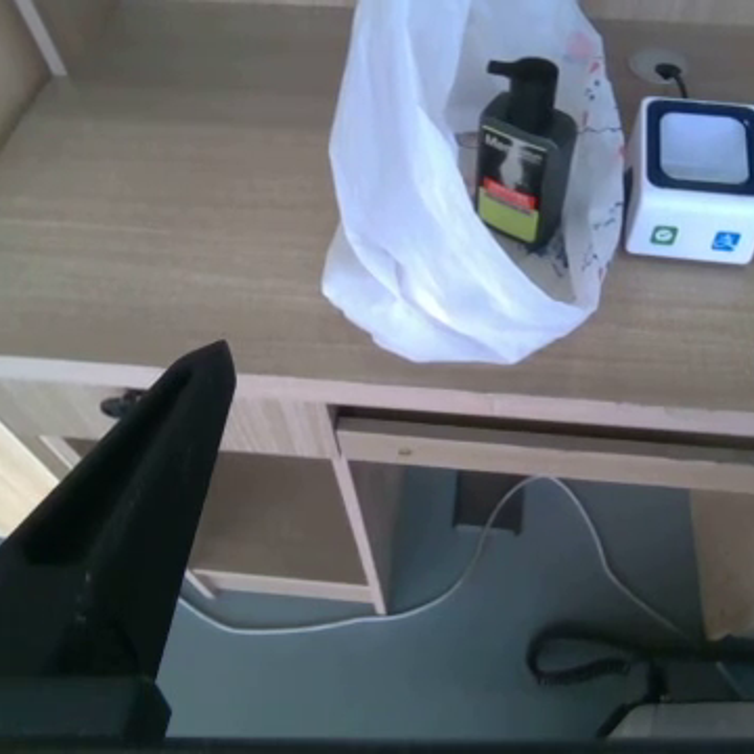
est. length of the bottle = 126 millimeters.
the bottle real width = 63 millimeters.
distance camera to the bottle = 444 millimeters.
